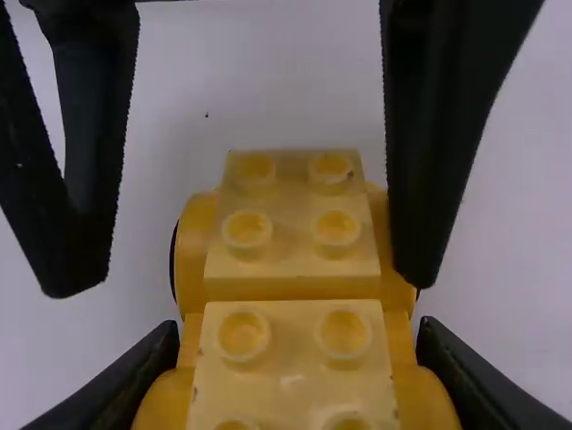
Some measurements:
gap fingertips the yellow car at (293, 255): 3.4cm
